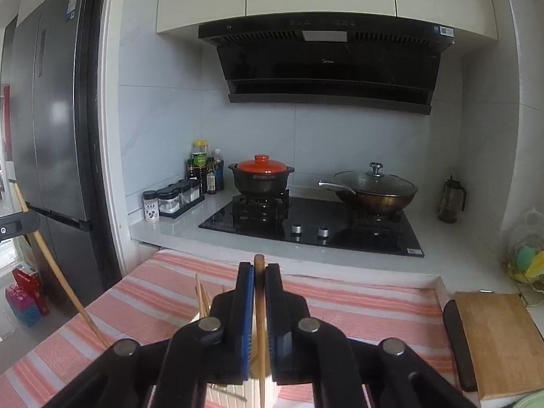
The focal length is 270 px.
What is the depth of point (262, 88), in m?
1.126
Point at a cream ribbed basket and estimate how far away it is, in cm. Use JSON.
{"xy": [240, 398], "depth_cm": 33.5}
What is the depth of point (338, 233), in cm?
89.0
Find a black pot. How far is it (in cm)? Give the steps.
Pixel: (251, 183)
Endpoints: (234, 179), (287, 182)
Apparent size = sqrt((287 - 234)^2 + (182 - 179)^2) = 53 px
Real size ≈ 20.0 cm
Distance from the camera = focal length * real size / apparent size = 270 * 20.0 / 53 = 101.9 cm
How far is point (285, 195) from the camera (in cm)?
112.0
